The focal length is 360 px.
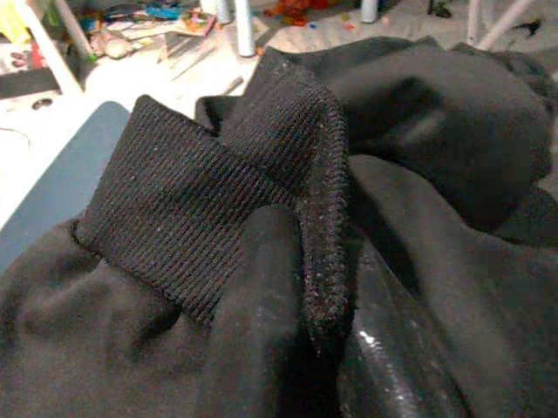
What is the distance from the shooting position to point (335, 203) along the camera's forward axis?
69 millimetres

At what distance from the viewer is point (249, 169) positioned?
92mm

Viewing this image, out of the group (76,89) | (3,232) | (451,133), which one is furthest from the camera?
(76,89)

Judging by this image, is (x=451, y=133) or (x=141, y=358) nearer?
(x=141, y=358)

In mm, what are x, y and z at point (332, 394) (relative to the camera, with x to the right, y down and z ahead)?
(8, 30, 57)

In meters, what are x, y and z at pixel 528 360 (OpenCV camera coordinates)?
(0.055, 0.034, 0.079)

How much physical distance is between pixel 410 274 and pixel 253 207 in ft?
0.148

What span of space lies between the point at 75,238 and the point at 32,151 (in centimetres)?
139.7

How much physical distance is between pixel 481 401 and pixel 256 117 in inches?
3.31

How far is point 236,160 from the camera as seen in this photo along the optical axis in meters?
0.092

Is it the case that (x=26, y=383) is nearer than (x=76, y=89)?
Yes

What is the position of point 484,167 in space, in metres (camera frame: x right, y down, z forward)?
(0.066, -0.014, 0.115)

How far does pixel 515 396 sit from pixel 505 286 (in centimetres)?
2.8

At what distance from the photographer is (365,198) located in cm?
10.9

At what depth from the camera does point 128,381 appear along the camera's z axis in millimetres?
84

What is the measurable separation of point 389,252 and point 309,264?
44 millimetres

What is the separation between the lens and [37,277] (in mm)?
96

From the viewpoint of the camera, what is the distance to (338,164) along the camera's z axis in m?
0.076

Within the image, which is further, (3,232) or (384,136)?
(3,232)

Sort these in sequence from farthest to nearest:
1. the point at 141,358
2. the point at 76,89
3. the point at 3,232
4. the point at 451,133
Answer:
the point at 76,89 → the point at 3,232 → the point at 451,133 → the point at 141,358

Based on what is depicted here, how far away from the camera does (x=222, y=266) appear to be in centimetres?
8.9

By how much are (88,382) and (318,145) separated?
0.080 metres

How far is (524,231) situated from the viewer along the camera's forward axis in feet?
0.395
